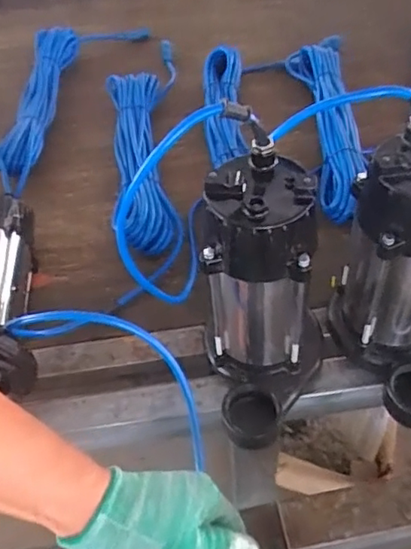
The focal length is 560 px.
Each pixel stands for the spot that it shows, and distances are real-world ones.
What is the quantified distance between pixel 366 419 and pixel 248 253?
929 millimetres

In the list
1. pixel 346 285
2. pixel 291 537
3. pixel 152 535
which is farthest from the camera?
pixel 346 285

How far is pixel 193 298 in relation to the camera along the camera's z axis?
25.46 inches

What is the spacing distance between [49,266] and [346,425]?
835 millimetres

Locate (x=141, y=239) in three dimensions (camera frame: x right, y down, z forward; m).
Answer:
(-0.077, -0.042, 0.667)

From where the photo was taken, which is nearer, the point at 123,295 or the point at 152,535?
the point at 152,535

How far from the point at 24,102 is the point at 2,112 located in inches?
8.48

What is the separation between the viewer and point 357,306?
0.580 metres

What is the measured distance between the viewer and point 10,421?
1.226ft

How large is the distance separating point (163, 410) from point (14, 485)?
0.704 ft

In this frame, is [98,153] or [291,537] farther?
[98,153]

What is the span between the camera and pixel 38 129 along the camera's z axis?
0.810 metres

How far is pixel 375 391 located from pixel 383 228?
0.204 meters

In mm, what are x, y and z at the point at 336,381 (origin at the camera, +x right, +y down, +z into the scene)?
(132, 107, 572)

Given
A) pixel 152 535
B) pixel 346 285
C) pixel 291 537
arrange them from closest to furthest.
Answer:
pixel 152 535
pixel 291 537
pixel 346 285

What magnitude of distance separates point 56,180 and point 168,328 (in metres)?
0.314

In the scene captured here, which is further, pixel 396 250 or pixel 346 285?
pixel 346 285

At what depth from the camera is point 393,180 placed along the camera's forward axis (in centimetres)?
42.6

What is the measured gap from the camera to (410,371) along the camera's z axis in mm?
549

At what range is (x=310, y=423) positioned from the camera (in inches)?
50.55

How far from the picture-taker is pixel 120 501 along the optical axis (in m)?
0.393

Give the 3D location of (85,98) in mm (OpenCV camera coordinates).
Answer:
(-203, -298, 918)

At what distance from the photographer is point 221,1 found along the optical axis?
1.087 meters
